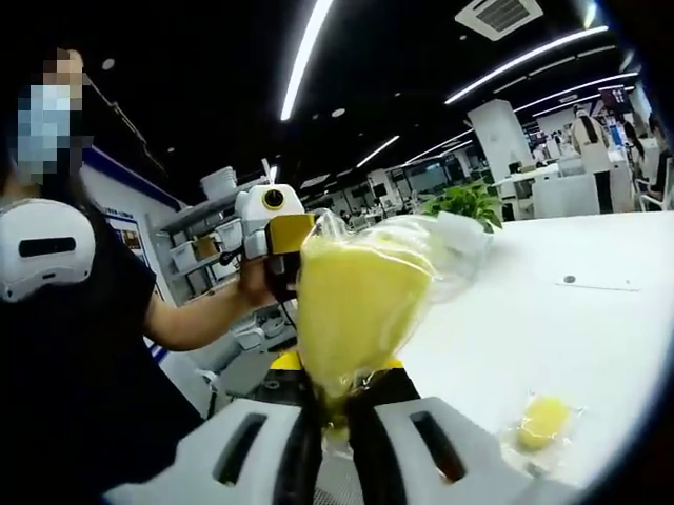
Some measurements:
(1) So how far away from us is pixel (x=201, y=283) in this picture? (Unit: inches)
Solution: approx. 107.4 inches
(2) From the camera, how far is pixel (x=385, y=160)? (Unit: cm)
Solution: approx. 544.5 centimetres
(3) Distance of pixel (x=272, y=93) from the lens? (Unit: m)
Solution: approx. 2.021 metres
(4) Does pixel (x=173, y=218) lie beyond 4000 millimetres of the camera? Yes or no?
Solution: no
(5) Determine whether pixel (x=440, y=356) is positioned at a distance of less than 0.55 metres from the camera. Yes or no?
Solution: yes
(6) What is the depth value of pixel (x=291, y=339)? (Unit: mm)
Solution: approx. 2265 millimetres
